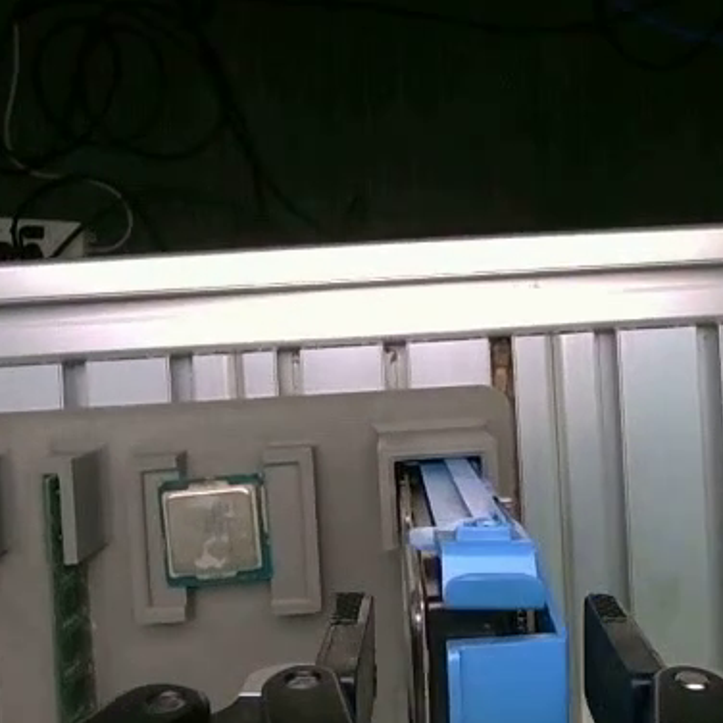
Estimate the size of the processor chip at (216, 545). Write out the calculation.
True span ≈ 3.6 cm
Opposite edges: (211, 480), (219, 581)
Apparent span = √((219 - 211)² + (581 - 480)²) = 101 px
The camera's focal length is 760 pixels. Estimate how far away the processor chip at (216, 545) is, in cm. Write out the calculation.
Depth = focal length × true span / apparent span = 760 × 3.6 / 101 = 27.1 cm
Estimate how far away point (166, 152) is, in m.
1.101
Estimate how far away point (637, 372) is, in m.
0.290
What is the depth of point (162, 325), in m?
0.283
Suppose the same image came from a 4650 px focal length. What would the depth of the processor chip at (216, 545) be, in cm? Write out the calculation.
Depth = focal length × true span / apparent span = 4650 × 3.6 / 101 = 165.7 cm
